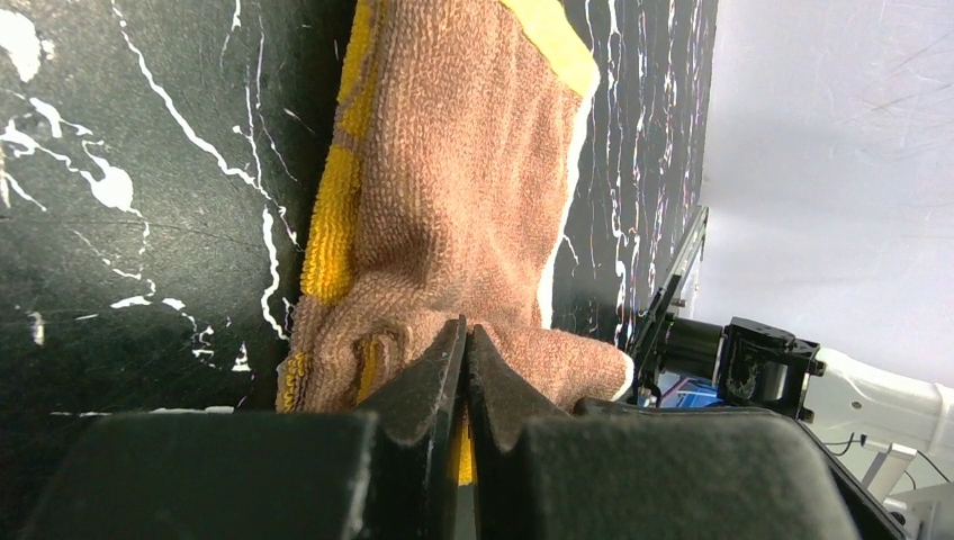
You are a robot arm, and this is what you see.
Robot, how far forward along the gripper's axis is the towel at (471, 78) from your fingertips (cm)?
About 3.4 cm
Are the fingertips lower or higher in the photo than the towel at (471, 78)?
Lower
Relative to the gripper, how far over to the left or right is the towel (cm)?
0.3 cm right
